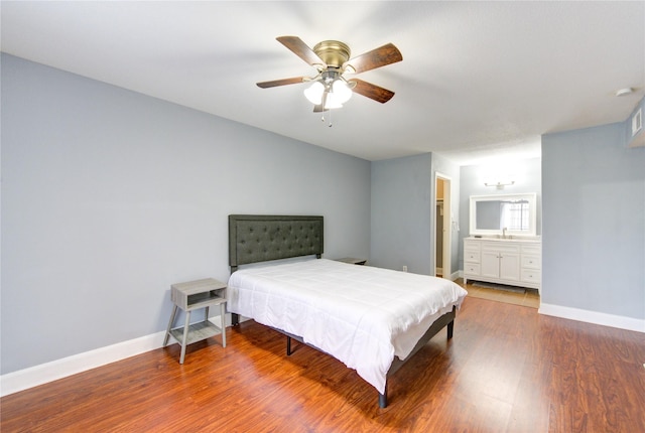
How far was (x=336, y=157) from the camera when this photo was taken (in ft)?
15.2

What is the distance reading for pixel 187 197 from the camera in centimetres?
285

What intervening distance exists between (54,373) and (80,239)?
1036mm

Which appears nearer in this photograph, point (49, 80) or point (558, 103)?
point (49, 80)

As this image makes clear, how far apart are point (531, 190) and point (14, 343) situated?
22.7ft

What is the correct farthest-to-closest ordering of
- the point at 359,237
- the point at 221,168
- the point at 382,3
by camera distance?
1. the point at 359,237
2. the point at 221,168
3. the point at 382,3

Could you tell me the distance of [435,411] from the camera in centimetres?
180

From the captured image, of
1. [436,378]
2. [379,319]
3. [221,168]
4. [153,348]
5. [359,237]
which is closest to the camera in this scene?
[379,319]

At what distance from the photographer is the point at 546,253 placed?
11.9 feet

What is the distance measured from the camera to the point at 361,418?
1.73 m

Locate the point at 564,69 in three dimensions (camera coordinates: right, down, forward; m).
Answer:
(1.80, -1.09, 2.02)

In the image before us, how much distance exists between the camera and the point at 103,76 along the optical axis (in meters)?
2.23

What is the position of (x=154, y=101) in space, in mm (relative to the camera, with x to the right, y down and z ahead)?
(-1627, -1119, 2627)

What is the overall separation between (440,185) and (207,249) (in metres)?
5.02

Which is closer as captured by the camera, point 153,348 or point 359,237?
point 153,348

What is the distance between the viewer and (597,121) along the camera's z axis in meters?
3.15

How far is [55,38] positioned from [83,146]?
2.59 feet

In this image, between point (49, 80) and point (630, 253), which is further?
point (630, 253)

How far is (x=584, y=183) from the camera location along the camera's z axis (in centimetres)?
340

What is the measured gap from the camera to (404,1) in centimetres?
141

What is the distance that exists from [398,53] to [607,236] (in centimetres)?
369

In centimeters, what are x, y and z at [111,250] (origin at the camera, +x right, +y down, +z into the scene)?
(-184, 29, 236)

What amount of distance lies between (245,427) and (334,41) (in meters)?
2.45
